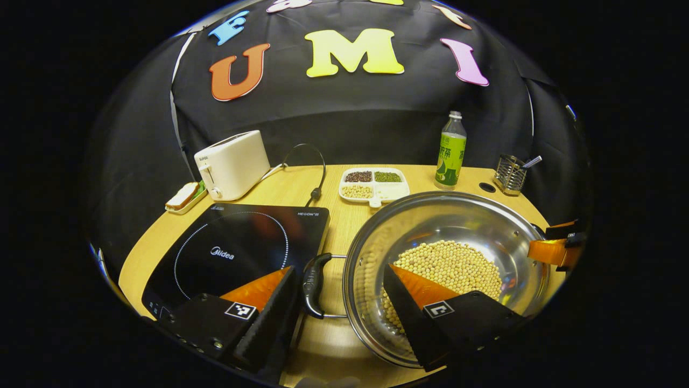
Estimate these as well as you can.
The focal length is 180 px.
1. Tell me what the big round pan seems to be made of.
Shiny metal, probably stainless steel
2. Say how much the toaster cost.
I can't tell what the toaster cost from a photo.
3. Depth of pixel <455, 105> from the viewer, in centimeters? Reply in plain English.
44.0 centimeters, roughly.
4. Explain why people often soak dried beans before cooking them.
Soaking softens dried beans so they cook faster and more evenly.
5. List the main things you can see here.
There is a toaster, a cooktop, a large pan of beans, a divided tray, a bottle, a small holder and colourful letters on a table.
